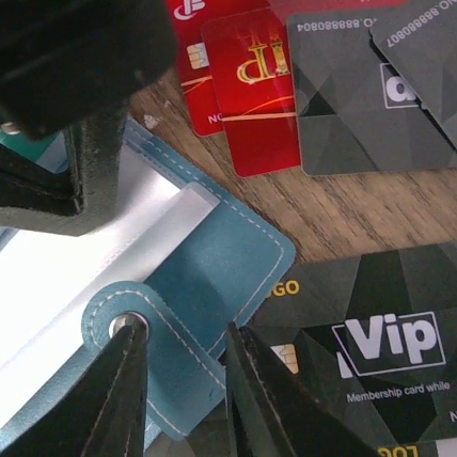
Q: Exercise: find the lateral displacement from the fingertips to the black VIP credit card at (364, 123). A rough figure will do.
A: right: 6 centimeters
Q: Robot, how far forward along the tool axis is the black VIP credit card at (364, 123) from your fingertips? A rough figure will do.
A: ~6 centimeters
